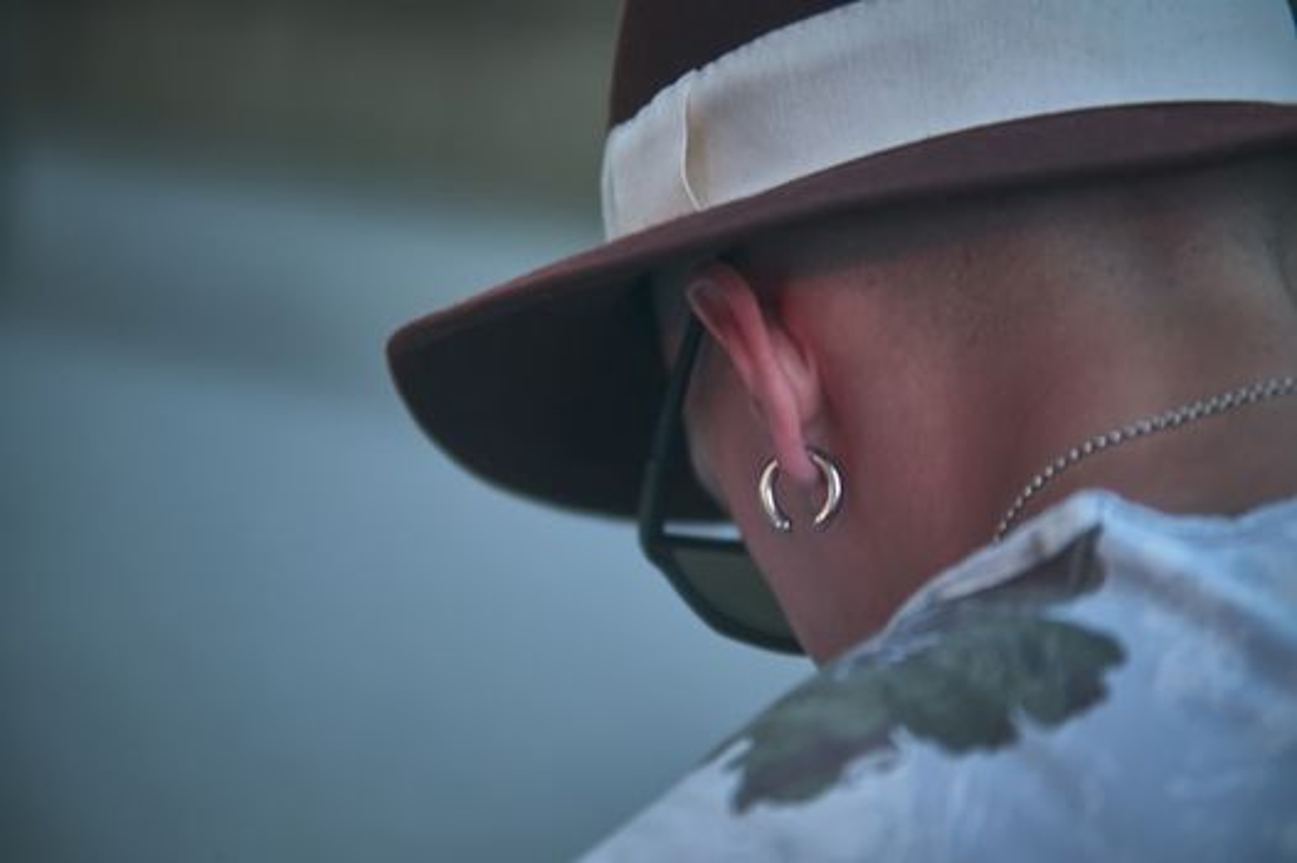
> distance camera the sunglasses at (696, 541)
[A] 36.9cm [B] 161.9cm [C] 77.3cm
[C]
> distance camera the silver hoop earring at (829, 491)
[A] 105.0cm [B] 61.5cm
[B]
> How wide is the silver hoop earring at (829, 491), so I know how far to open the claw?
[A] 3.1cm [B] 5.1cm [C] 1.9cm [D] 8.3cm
[C]
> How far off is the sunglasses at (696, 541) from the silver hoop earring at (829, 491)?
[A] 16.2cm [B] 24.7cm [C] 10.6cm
[A]
